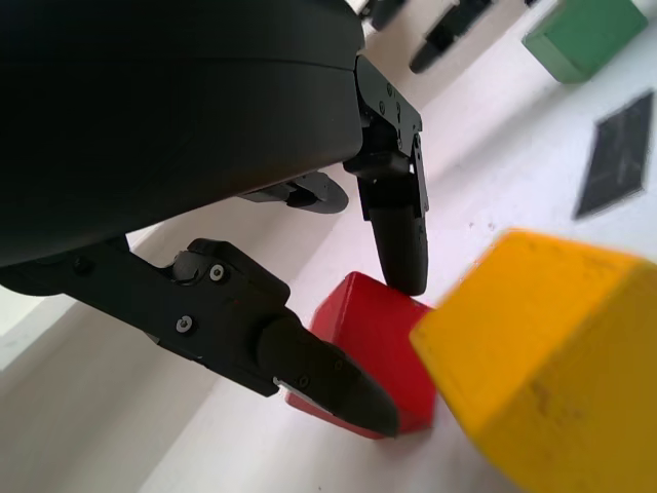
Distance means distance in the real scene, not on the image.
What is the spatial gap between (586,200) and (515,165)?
0.075 m

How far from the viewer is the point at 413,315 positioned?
166 mm

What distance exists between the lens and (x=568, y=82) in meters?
0.271

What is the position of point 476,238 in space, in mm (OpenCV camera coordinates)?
(81, -2, 218)

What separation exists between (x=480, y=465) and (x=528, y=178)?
158 mm

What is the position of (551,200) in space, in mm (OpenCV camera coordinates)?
(107, -20, 190)

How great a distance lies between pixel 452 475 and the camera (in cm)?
12.8

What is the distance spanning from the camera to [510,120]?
0.296 meters

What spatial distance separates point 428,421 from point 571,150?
15.7 cm

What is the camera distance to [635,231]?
0.465 feet

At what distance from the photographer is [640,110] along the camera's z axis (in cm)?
19.0

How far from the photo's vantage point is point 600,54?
10.25 inches

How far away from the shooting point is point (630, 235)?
142mm

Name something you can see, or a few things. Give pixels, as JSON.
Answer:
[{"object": "red block", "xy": [372, 348]}]

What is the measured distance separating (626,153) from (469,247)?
0.265ft

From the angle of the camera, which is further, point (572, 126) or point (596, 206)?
point (572, 126)

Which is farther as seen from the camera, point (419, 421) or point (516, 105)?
point (516, 105)
